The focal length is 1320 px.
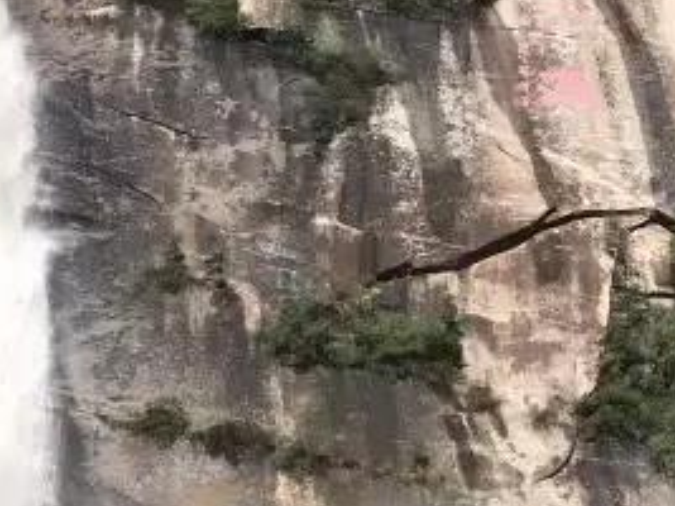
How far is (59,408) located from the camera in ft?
77.4

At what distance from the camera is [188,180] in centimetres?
2690

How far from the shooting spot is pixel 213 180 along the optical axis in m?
27.0

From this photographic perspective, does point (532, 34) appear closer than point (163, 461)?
No

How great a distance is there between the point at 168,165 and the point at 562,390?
30.1ft

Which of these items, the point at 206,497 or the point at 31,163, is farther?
the point at 31,163

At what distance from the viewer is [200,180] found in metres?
26.9

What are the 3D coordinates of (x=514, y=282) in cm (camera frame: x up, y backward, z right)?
(-56, -2552, 344)

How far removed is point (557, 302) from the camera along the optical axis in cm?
2528

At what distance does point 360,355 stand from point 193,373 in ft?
9.90

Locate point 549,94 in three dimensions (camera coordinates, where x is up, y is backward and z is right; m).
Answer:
(3.43, -28.35, 4.60)

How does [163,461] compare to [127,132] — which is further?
[127,132]

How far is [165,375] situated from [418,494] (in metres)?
5.08

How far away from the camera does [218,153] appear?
27370 millimetres

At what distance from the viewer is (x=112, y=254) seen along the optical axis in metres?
25.8

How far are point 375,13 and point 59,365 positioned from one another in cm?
1086

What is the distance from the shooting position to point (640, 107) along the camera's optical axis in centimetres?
2807

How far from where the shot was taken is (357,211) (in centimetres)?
2647

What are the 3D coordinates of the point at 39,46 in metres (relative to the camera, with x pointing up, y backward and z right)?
(4.50, -29.46, -6.46)

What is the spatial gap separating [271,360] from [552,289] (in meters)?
5.59

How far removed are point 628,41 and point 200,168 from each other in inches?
393
